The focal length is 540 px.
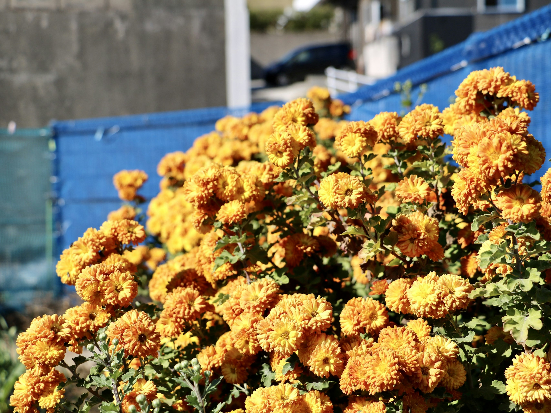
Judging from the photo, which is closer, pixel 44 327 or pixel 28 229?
pixel 44 327

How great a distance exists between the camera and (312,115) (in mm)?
1786

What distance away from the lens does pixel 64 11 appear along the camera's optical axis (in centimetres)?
786

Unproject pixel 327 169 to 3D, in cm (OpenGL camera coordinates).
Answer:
(19, 13, -193)

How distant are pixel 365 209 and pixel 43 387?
3.24ft

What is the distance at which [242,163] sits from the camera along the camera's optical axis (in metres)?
2.33

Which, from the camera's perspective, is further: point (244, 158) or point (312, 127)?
point (244, 158)

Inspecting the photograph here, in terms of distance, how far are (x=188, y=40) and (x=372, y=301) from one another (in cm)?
749

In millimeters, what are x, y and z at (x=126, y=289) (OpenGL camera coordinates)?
(-418, -233, -1529)

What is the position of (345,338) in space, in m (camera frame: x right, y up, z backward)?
(0.18, -0.35, -1.44)

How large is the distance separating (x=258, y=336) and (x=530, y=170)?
2.42 feet

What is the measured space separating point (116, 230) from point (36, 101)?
23.1 feet

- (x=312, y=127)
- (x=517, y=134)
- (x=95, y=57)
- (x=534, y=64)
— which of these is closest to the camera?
(x=517, y=134)

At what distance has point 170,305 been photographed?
1.66m

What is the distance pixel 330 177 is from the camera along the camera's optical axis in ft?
4.73

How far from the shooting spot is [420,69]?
3938 millimetres

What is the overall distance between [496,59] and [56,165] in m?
5.34

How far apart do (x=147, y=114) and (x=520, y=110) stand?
6.96 meters

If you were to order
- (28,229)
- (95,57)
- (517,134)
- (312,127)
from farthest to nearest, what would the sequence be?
(95,57) → (28,229) → (312,127) → (517,134)

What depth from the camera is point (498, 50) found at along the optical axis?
292 centimetres

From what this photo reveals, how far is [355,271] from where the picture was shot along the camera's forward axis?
6.13ft

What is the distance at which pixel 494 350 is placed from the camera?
4.64 ft

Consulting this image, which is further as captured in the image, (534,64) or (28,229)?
(28,229)
